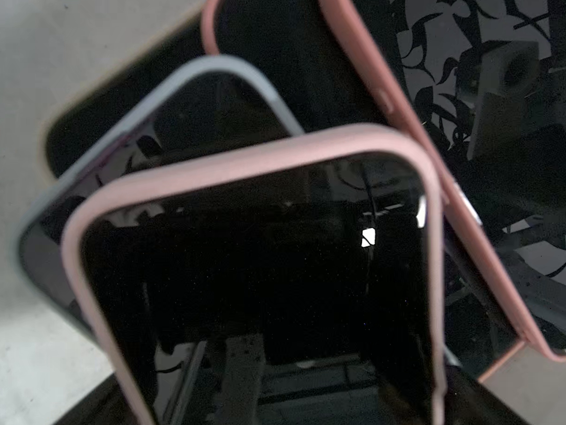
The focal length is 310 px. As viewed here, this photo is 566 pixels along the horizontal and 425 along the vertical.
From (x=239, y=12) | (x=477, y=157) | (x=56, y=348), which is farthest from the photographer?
(x=56, y=348)

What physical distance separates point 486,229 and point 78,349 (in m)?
0.150

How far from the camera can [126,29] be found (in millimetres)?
101

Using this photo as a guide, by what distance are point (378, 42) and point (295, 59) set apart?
19mm

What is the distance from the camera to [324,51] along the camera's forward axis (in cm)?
7.1

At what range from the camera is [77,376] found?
0.123 m

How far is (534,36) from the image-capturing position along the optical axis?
89mm

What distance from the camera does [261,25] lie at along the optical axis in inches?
2.69

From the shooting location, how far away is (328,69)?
0.072 meters

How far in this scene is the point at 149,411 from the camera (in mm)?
72

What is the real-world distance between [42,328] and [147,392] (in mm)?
75

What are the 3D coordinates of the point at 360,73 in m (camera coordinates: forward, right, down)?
(0.073, 0.018, -0.030)

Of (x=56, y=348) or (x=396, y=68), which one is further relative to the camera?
(x=56, y=348)

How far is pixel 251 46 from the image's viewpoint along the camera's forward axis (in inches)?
2.73

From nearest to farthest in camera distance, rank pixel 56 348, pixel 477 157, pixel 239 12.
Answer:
pixel 239 12
pixel 477 157
pixel 56 348

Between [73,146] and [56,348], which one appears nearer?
[73,146]

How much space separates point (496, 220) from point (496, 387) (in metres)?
0.115

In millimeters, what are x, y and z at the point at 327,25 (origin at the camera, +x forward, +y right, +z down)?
(70, 10, -39)

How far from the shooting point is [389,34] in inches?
2.81

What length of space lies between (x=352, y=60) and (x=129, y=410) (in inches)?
3.92

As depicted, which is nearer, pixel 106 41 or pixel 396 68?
pixel 396 68

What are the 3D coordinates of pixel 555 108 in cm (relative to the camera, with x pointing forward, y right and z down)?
(9.4, 8.1, -2.9)

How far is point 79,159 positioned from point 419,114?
0.284ft
